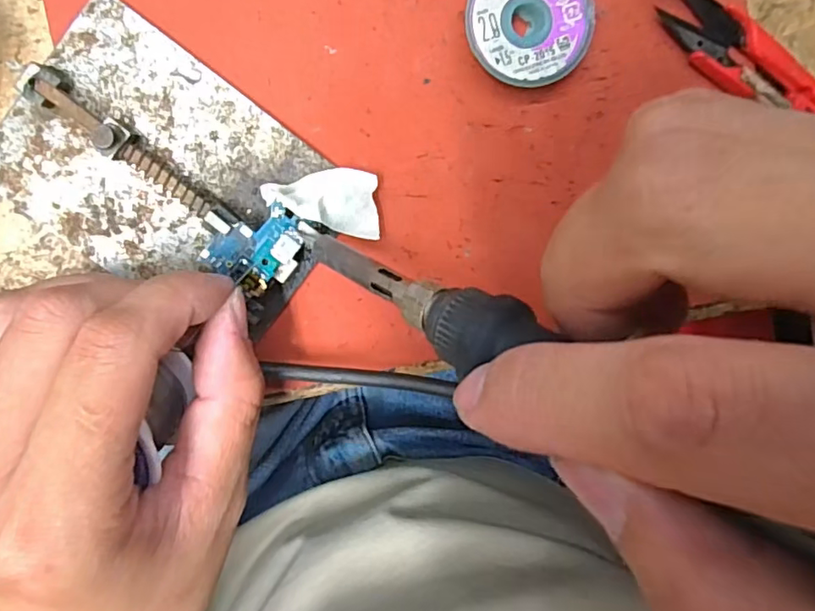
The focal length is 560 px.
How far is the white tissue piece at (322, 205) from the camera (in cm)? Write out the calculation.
Endpoints: (259, 187), (378, 211)
Physical size ~ 4.2 cm
Apparent size = sqrt((378 - 259)**2 + (211 - 187)**2) = 121 px
Depth = focal length * physical size / apparent size = 560 * 4.2 / 121 = 19.4 cm
